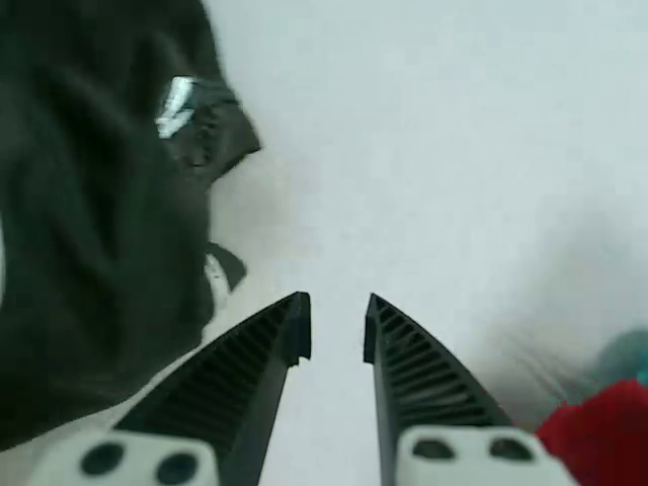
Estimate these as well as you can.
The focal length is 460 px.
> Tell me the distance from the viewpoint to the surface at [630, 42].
23.2 cm
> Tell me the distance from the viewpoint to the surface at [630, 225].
21.7 cm
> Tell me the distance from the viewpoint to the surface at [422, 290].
19.5 cm
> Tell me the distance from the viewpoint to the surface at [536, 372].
20.0 cm
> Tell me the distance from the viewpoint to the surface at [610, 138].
22.2 cm
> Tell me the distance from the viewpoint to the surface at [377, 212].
19.6 cm
